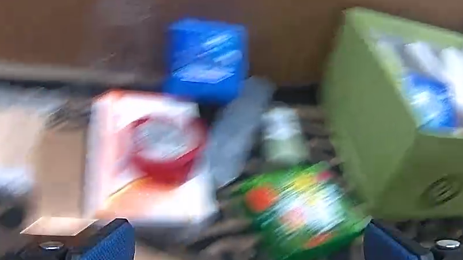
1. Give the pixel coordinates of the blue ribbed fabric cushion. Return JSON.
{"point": null}
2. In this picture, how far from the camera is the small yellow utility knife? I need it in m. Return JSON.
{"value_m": null}
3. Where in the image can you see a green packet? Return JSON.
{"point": [300, 214]}
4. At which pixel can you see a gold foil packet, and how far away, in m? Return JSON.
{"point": null, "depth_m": null}
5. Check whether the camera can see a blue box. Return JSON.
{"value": true}
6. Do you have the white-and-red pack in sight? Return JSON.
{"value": true}
